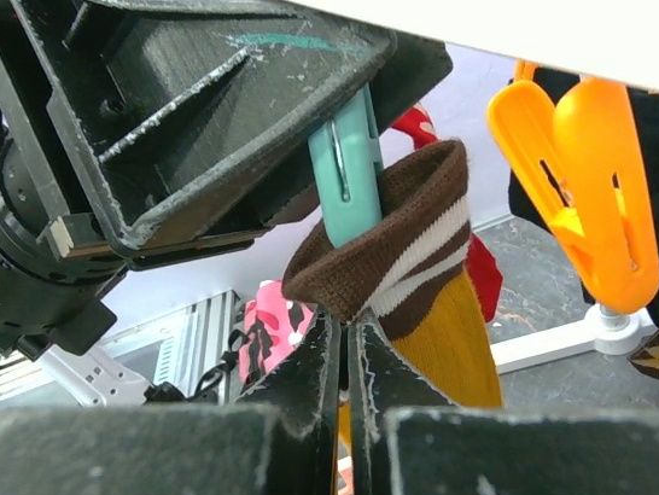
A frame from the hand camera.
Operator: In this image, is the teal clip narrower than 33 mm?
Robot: yes
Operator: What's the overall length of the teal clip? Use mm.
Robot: roughly 29 mm
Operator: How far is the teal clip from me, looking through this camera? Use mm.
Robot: roughly 118 mm
